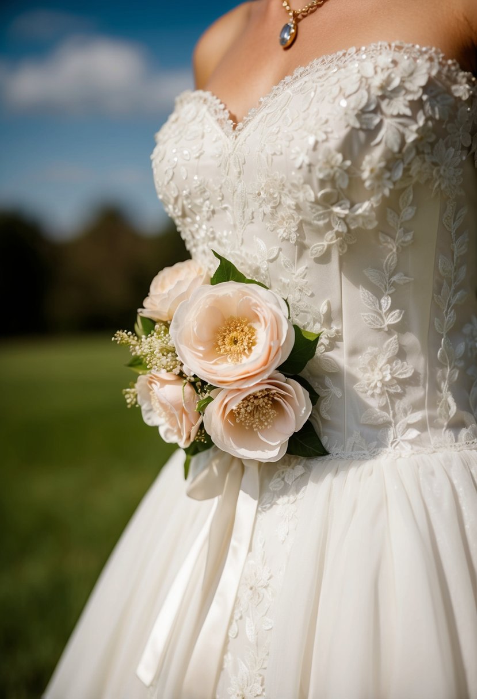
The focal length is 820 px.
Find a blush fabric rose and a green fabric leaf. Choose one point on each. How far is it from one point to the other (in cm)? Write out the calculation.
Blush fabric rose: at (232, 333), depth ~ 62.7 cm
Green fabric leaf: at (230, 273), depth ~ 65.2 cm
Offset across the image ~ 4.8 cm
Depth offset = 65.2 - 62.7 = 2.5 cm
Straight-line distance = sqrt(offset across the image**2 + depth offset**2) = sqrt(4.8**2 + 2.5**2) = 5.4 cm
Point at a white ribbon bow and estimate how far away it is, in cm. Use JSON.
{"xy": [214, 575], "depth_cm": 67.3}
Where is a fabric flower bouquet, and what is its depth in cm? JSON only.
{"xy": [221, 365], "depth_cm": 61.5}
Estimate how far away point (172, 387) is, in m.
0.656
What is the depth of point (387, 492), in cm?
62.1
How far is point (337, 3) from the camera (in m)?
0.697
